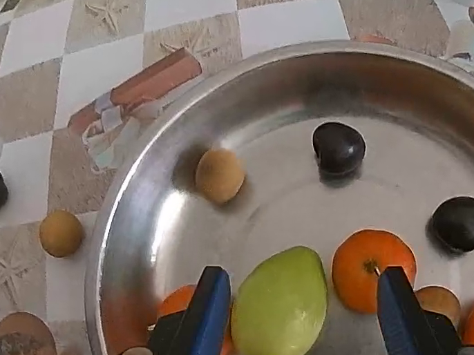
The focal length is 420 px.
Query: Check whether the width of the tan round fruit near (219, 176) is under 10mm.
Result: Nope
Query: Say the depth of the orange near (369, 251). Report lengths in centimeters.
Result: 17.6cm
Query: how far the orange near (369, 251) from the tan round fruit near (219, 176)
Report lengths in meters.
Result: 0.080m
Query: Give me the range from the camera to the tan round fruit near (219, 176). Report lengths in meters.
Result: 0.204m
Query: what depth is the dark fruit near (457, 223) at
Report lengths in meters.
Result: 0.189m
